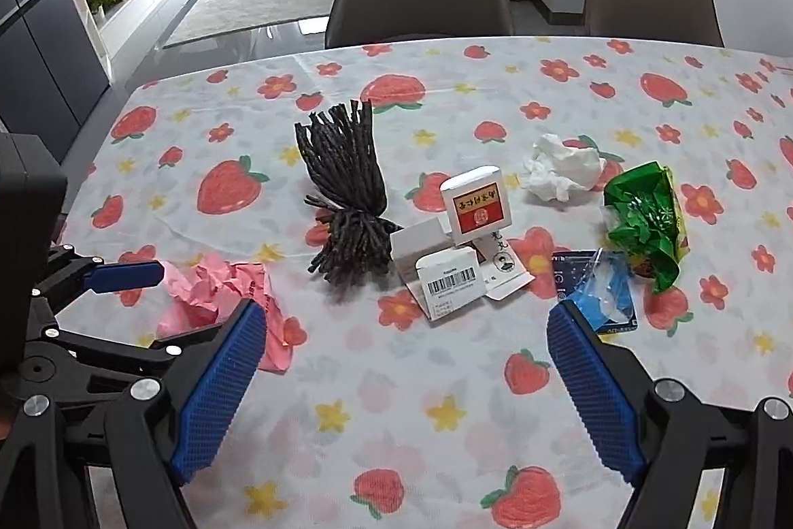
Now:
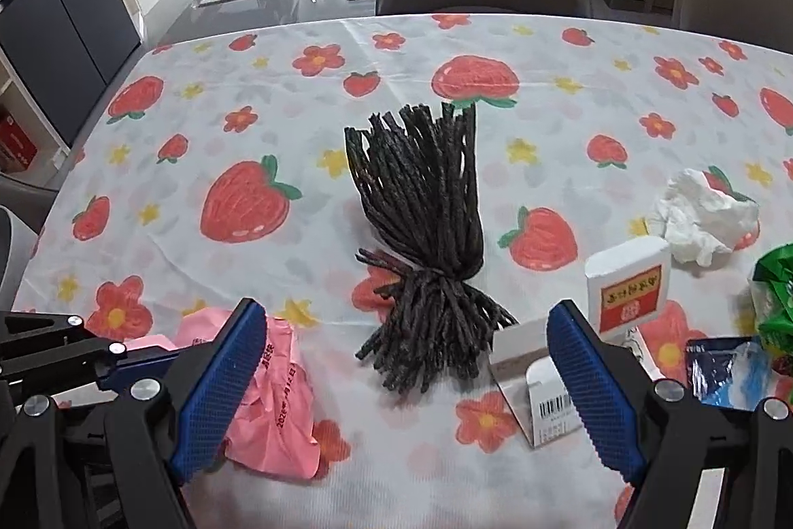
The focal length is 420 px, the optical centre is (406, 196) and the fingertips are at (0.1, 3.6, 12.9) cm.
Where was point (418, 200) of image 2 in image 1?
[342, 164]
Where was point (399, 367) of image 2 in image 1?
[334, 267]
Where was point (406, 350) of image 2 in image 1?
[337, 252]
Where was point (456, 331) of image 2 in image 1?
[369, 242]
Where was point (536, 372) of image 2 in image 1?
[423, 261]
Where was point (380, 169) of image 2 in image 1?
[318, 147]
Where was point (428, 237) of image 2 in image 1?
[349, 186]
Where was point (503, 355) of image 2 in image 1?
[400, 253]
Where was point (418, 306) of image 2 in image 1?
[344, 227]
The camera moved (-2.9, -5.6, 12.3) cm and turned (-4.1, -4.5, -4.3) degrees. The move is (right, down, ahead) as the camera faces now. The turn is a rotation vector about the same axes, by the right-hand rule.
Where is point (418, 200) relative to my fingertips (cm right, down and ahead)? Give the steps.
Same point in image 1: (342, 164)
Lens distortion: small
Corrected for the turn = (342, 164) rotated by (4.1, 4.5, 4.3) degrees = (379, 130)
Disparity in y = 130 - 200 = -70 px
Pixels from centre = 130 - 196 = -66 px
Depth = (focal length × move down - pixels from centre × move ahead) / disparity = (420 × (-5.6) - (-66) × 12.3) / (-70) = (-2352 - (-811.8)) / (-70) = -1540.2 / (-70) = 22.0 cm
Right of the camera = (x - centre x) × depth / focal length = (418 - 406) × 22.0 / 420 = 0.6 cm
Down from the camera = (y - centre y) × depth / focal length = (200 - 196) × 22.0 / 420 = 0.2 cm
From the fingertips = (right, down, depth) - fingertips = (0.6, 0.2, 22.0) - (0.1, 3.6, 12.9) = (0.5, -3.4, 9.1) cm
Is that point where the fingertips would close? no
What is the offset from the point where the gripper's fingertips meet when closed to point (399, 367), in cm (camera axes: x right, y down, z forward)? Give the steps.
Same point in image 1: (334, 267)
Lens distortion: small
Corrected for the turn = (334, 267) rotated by (4.1, 4.5, 4.3) degrees = (364, 232)
Disparity in y = 232 - 367 = -135 px
Pixels from centre = 232 - 196 = 36 px
Depth = (focal length × move down - pixels from centre × move ahead) / disparity = (420 × (-5.6) - 36 × 12.3) / (-135) = (-2352 - 442.8) / (-135) = -2794.8 / (-135) = 20.7 cm
Right of the camera ≈ -0.4 cm
Down from the camera ≈ 9.0 cm
From the fingertips = (right, down, depth) - fingertips = (-0.4, 9.0, 20.7) - (0.1, 3.6, 12.9) = (-0.5, 5.4, 7.8) cm
Is that point where the fingertips would close? no
